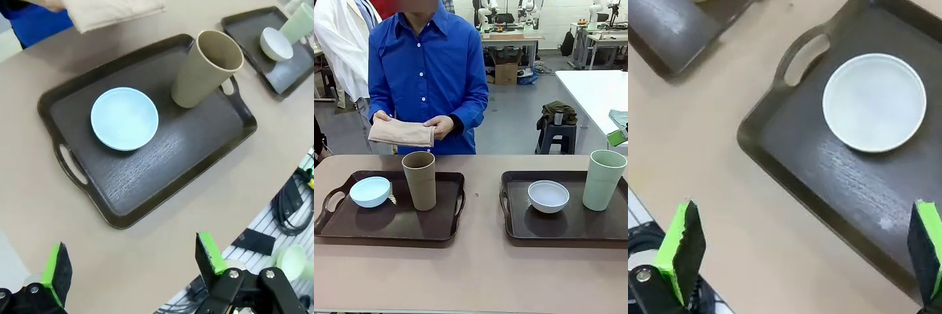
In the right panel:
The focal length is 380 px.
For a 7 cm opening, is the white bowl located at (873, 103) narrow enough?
No
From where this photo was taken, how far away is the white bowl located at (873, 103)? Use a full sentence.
Relative to the camera, the white bowl located at (873, 103) sits at a depth of 44.7 cm.
